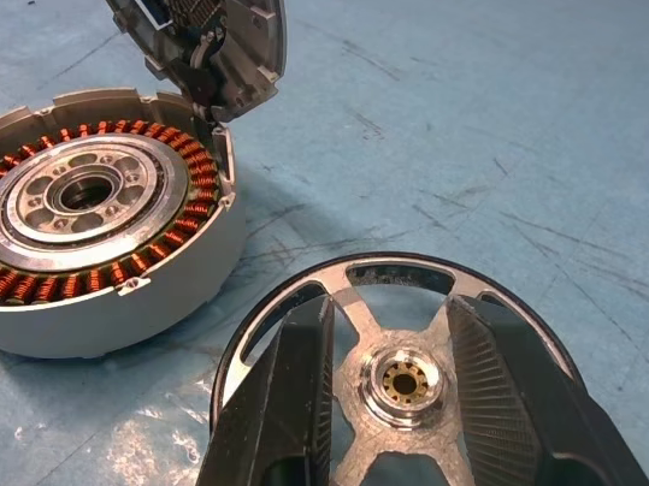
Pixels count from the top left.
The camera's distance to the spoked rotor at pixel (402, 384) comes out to 10.2cm.
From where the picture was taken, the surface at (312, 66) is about 25.2cm away.
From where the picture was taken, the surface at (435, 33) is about 27.7cm away.
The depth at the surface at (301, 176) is 19.5cm.
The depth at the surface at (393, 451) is 9.7cm.
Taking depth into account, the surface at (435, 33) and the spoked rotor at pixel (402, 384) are 23.7cm apart.
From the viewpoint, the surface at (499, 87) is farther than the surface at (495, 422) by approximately 17.0cm.
